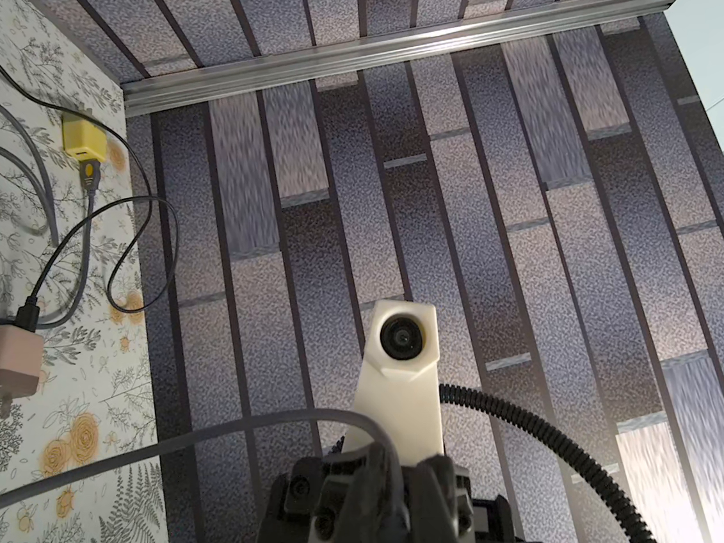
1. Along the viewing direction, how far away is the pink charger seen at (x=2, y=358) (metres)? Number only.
0.339
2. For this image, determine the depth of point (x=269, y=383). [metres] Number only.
0.654
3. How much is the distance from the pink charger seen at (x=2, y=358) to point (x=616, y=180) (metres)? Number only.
0.784
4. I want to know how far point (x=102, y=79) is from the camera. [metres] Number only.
0.588
